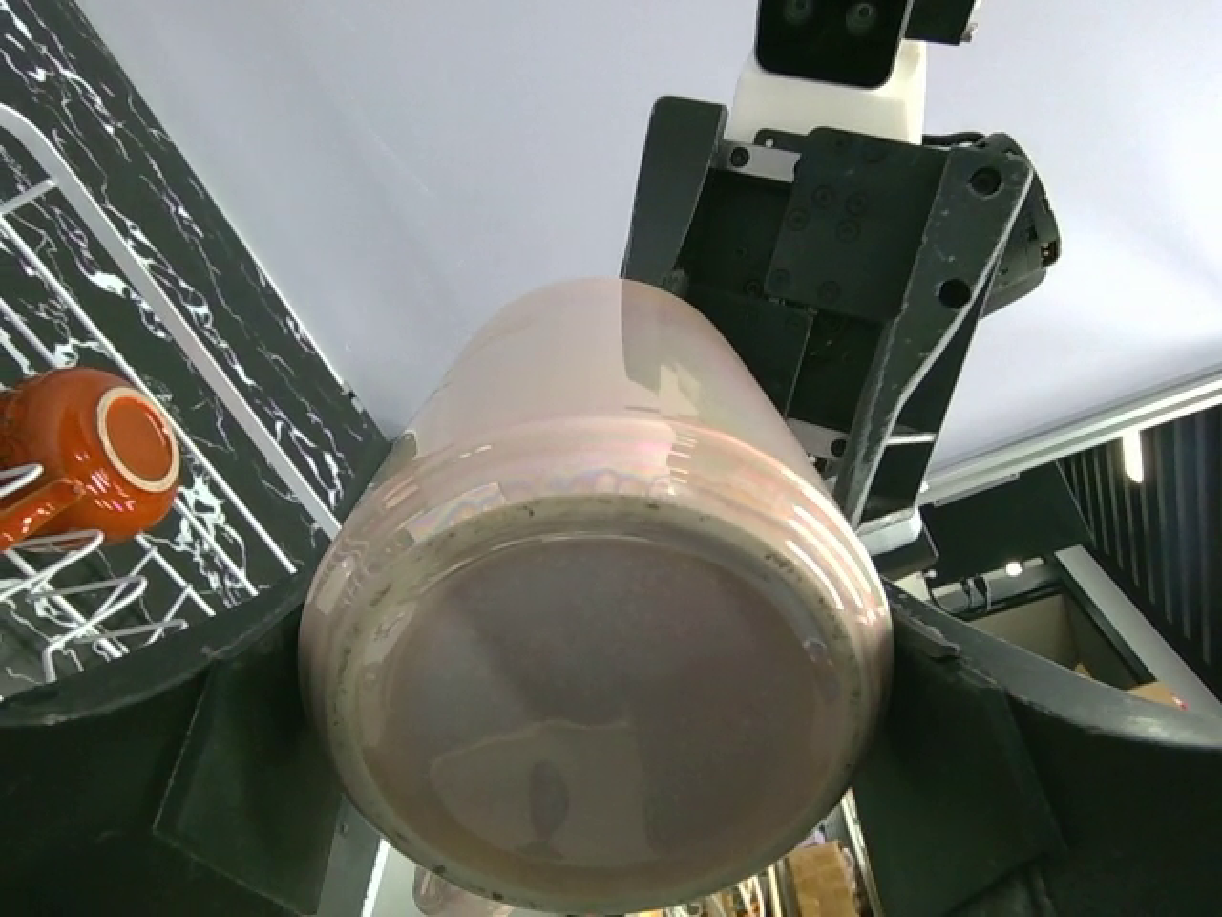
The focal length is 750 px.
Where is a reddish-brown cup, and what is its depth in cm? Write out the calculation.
Position in the image: (100, 438)
Edges: (89, 369), (89, 528)
Size in the image = 528 − 369 = 159 px
Actual size ≈ 7.2 cm
Depth = focal length × actual size ÷ size in the image = 750 × 7.2 ÷ 159 = 34.0 cm
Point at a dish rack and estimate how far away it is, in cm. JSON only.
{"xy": [65, 610], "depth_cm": 37.6}
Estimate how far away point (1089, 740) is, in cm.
6.4
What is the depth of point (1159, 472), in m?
3.45
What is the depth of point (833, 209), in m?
0.21
